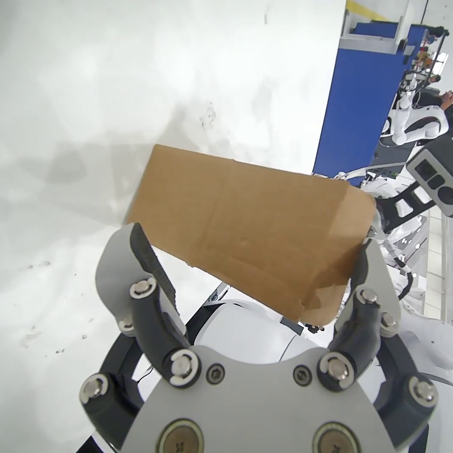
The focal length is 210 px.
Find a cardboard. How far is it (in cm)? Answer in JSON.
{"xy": [282, 236], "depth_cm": 11.8}
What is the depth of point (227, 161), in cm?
14.0
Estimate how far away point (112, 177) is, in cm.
15.3
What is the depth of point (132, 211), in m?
0.172
